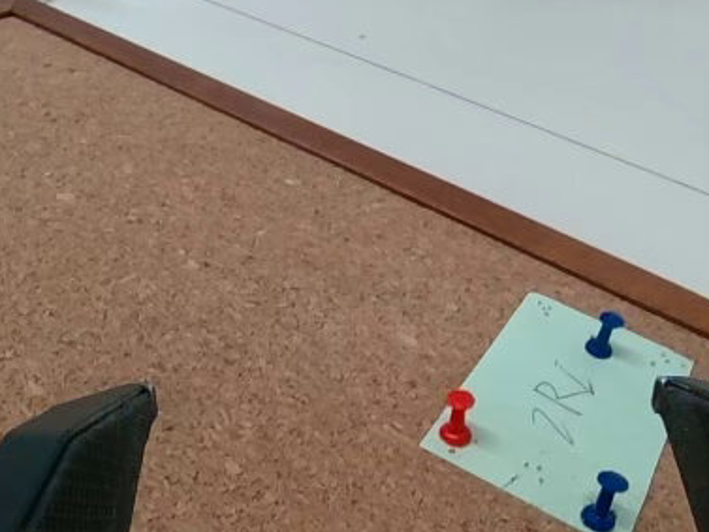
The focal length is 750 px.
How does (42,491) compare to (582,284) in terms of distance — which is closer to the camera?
(42,491)

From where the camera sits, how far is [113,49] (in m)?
0.33

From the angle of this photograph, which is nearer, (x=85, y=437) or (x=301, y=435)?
(x=85, y=437)

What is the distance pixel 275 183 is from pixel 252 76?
12.3 centimetres

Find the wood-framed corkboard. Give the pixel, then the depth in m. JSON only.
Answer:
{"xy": [119, 358], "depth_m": 0.180}

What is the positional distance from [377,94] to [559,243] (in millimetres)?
149

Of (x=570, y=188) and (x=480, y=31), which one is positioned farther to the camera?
(x=480, y=31)

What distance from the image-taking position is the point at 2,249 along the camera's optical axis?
0.21 m

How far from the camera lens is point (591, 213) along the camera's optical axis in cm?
30.0

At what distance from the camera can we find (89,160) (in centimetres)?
25.4

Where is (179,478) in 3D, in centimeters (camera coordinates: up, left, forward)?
(-4.5, 3.7, 15.4)

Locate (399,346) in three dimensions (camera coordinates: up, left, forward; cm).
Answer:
(-2.2, -1.2, 19.7)

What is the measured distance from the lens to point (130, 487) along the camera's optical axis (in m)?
0.09

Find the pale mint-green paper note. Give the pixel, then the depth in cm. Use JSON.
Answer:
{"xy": [557, 422], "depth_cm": 18.3}

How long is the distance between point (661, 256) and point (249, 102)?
16.9cm

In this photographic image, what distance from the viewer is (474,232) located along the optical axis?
248mm

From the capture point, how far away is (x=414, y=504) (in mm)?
157

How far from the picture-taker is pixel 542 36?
0.46 meters

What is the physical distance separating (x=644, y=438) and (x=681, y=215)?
153mm
